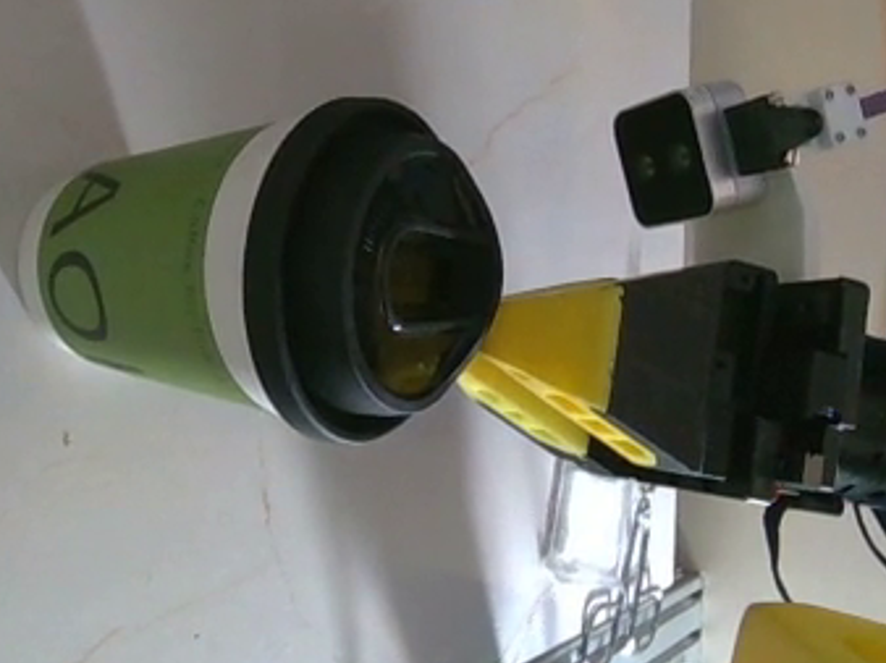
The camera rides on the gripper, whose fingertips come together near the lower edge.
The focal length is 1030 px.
Are my finger tips less than 6.8 centimeters off from the cup at (302, 271)?
Answer:
Nope
